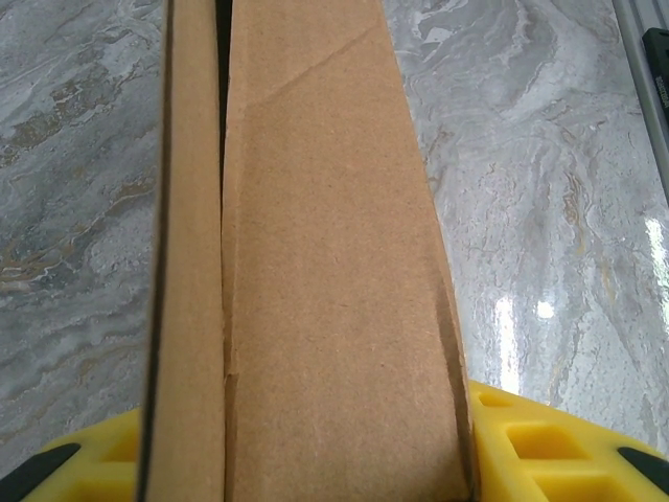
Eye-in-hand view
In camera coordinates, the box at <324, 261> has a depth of 7.8 cm.
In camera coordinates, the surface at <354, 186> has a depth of 8.5 cm.
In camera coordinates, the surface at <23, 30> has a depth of 34.6 cm.
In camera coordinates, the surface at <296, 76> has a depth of 9.6 cm.
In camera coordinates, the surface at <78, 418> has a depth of 21.3 cm.
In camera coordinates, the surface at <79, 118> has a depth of 30.8 cm.
